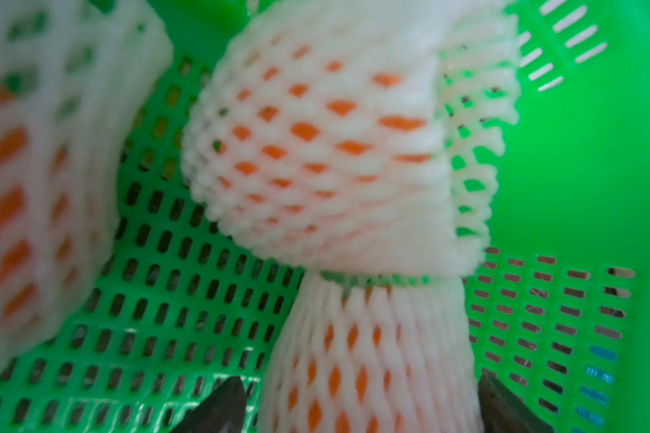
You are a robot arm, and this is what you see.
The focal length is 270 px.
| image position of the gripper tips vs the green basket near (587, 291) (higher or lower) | lower |
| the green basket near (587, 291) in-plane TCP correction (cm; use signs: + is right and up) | 9, 2 |
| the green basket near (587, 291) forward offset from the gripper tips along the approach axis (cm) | 2 |
